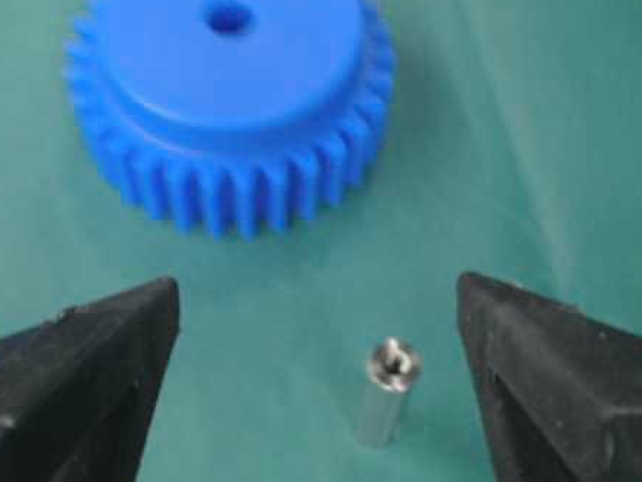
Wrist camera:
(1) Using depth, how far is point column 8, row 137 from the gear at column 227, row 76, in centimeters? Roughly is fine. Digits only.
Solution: 9
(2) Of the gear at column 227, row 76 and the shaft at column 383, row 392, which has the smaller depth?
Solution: shaft
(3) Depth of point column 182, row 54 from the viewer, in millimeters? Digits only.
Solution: 254
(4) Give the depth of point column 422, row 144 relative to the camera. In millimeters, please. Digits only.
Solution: 301
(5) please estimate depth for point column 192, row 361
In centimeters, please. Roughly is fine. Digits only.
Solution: 26
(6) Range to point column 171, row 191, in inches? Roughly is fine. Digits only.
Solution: 11
